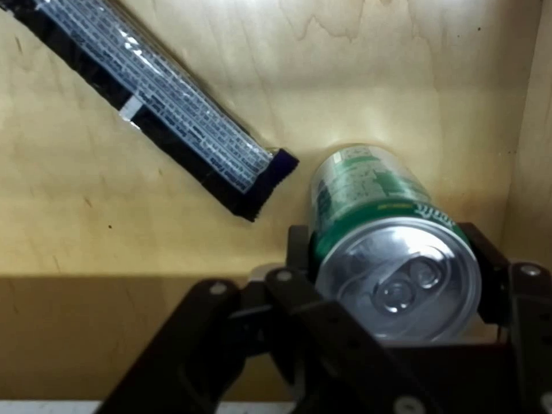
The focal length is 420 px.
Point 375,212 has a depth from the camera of 133 mm.
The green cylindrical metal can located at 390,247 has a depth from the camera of 130 mm.
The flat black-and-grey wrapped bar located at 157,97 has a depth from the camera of 197 mm.
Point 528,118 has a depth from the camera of 205 mm.
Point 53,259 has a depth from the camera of 263 mm.
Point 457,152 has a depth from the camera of 220 mm.
